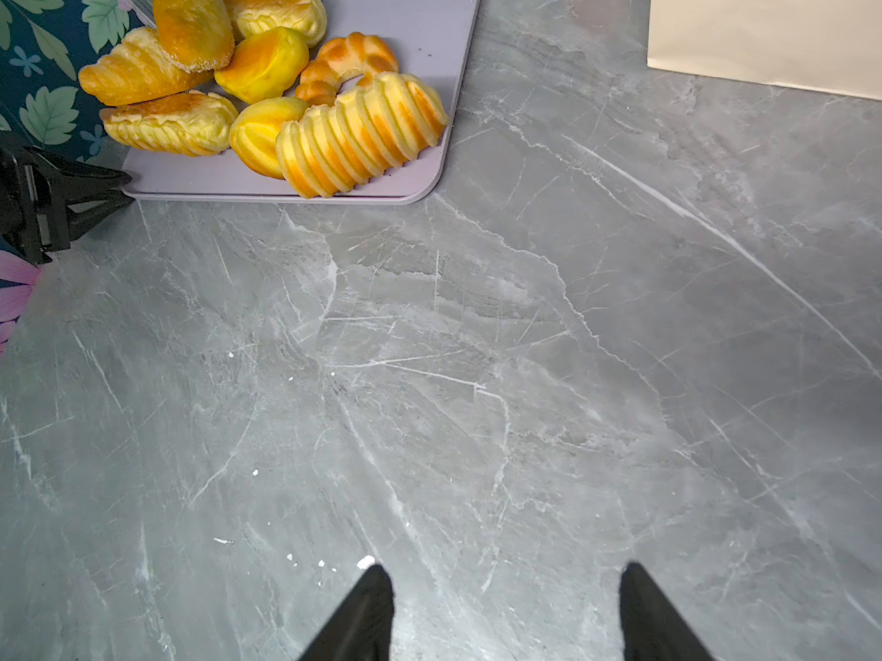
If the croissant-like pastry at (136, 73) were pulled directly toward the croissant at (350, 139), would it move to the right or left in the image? Right
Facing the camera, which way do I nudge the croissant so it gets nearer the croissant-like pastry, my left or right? Right
